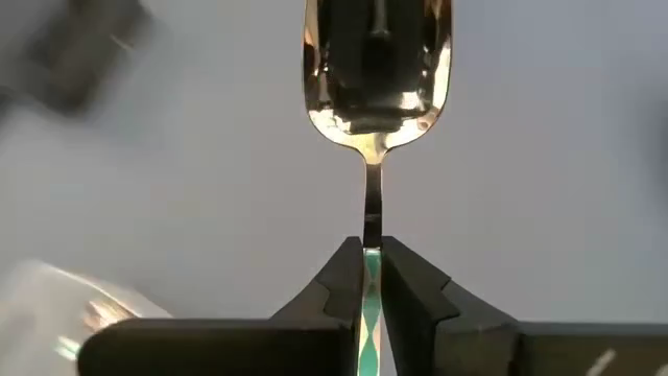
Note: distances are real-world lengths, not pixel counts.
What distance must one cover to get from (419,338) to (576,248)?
238 mm

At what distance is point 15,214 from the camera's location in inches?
13.27

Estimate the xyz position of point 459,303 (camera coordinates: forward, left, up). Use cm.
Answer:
(6.4, -2.3, -2.1)

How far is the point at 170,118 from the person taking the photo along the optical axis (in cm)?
34.7

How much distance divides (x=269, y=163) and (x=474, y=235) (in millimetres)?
184

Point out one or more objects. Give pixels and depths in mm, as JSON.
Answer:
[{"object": "shiny spoon", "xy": [376, 63], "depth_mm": 92}]

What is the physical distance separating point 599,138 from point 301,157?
0.247 m

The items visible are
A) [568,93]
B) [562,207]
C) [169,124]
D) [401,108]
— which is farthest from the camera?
[169,124]

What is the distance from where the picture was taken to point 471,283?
247mm

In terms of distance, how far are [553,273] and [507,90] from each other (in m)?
0.158

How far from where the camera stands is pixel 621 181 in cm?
25.5

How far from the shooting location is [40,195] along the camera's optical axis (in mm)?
340

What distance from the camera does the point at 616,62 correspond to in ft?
0.951

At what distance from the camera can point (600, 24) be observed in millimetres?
305

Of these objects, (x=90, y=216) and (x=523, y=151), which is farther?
(x=90, y=216)

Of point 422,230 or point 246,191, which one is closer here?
point 422,230

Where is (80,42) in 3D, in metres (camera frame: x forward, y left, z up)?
(0.377, 0.289, 0.168)

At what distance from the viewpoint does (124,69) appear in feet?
1.260
